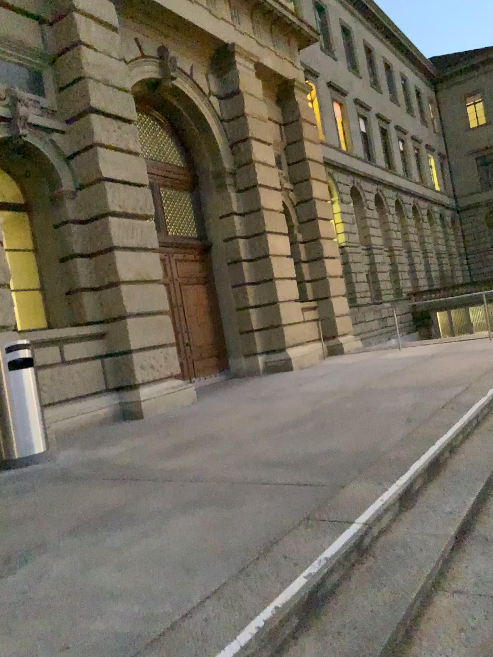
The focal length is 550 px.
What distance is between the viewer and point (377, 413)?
193 inches

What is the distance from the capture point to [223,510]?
10.3 ft

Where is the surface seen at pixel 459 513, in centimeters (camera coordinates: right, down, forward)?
(115, 103, 294)

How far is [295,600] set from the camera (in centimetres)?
205

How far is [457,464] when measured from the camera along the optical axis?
3.70 meters

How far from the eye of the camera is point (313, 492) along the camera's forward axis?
3.19 metres

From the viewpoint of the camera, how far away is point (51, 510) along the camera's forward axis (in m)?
3.67

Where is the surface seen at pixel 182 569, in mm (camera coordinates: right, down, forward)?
(-278, 1096, 2412)

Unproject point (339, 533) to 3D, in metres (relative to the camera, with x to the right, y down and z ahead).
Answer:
(0.43, 0.99, 2.54)

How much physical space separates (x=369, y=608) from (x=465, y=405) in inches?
118

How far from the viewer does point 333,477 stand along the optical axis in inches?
134

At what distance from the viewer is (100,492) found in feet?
12.9

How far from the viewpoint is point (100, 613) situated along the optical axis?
2.14 meters

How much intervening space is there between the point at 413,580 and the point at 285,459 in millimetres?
1793
